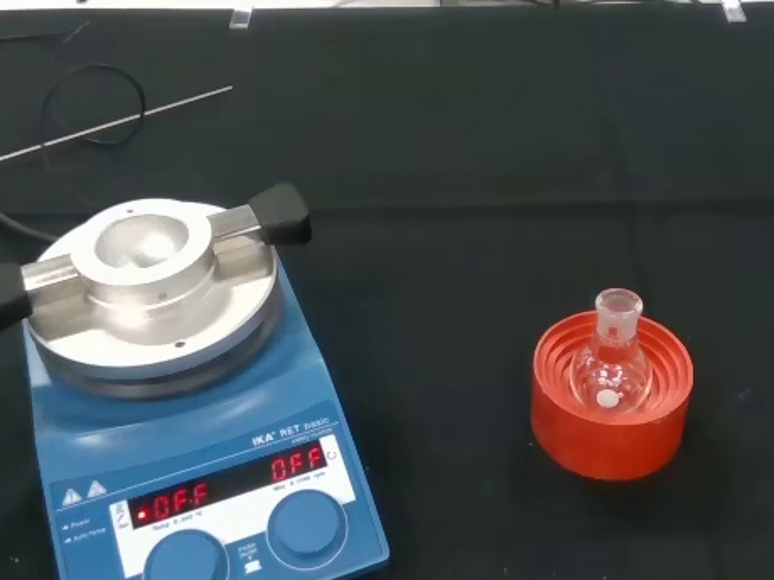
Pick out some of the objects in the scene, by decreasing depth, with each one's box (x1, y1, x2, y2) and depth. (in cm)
1. clear glass flask: [570, 288, 651, 413], 60.4 cm
2. red plastic flask holder: [531, 312, 693, 481], 59.4 cm

